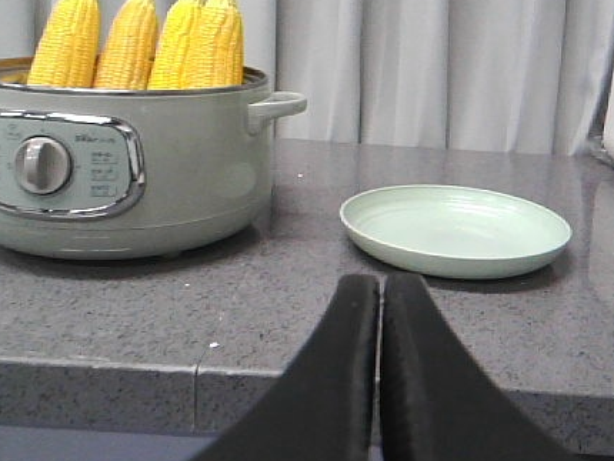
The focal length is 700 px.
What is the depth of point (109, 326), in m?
0.444
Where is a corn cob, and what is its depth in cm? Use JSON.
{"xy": [67, 44], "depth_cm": 62.2}
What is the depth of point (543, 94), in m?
1.007
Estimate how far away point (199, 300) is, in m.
0.486
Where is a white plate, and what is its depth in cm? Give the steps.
Pixel: (446, 230)
Opposite edges: (345, 225), (569, 239)
Size in the image = sqrt((569 - 345)**2 + (239 - 225)**2) = 224 px
Real size ~ 18.8 cm
Depth = focal length * real size / size in the image = 700 * 18.8 / 224 = 58.8 cm
